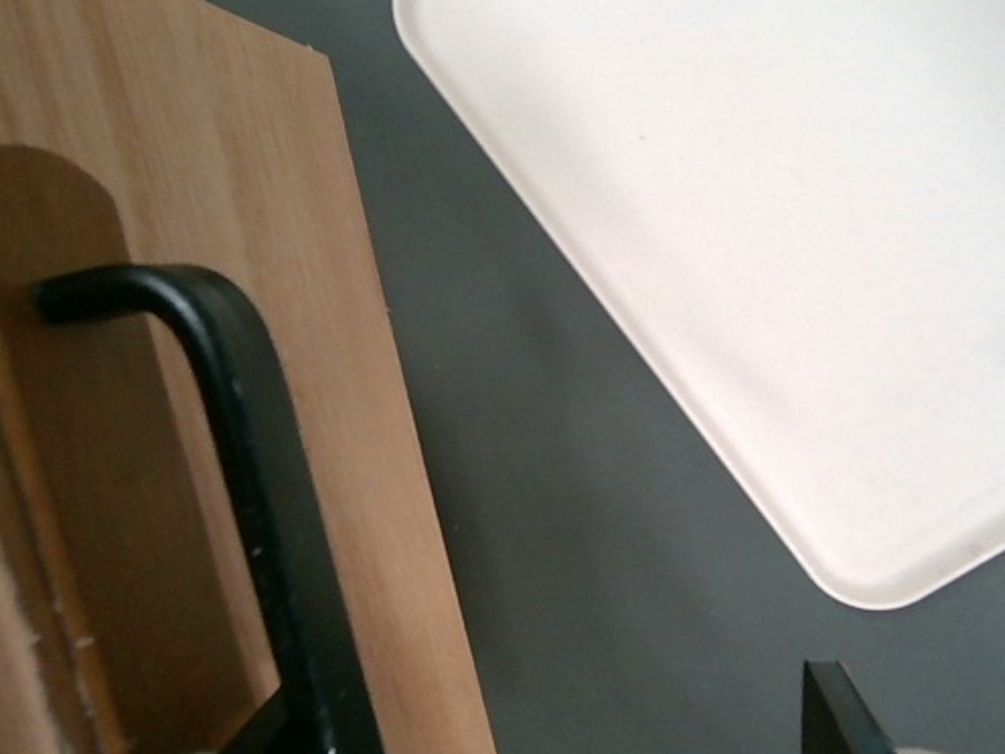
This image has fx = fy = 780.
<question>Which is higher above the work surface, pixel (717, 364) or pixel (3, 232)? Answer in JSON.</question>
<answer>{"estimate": "pixel (3, 232)"}</answer>
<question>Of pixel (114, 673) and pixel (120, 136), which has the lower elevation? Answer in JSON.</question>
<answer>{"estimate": "pixel (120, 136)"}</answer>
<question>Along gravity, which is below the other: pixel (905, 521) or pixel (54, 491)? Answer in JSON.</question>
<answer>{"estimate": "pixel (905, 521)"}</answer>
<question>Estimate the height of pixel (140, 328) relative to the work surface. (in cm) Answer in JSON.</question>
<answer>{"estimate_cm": 24.7}</answer>
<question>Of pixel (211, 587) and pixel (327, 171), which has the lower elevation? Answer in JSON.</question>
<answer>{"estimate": "pixel (327, 171)"}</answer>
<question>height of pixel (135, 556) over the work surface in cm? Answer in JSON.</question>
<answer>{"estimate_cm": 26.4}</answer>
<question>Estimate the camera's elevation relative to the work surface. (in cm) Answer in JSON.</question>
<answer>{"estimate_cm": 36.8}</answer>
